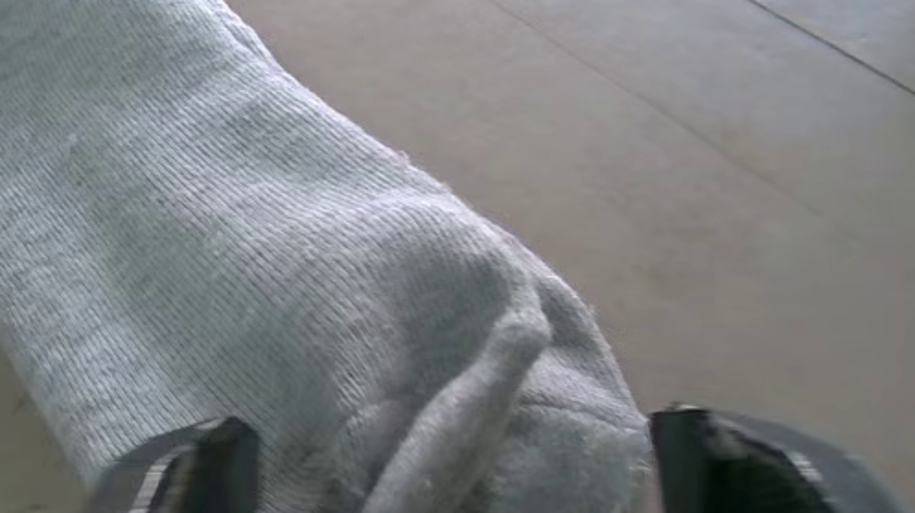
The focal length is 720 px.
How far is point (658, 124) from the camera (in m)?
0.135
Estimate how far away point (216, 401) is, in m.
0.122
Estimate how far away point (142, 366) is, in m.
0.132
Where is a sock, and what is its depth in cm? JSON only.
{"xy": [183, 245], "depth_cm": 13.8}
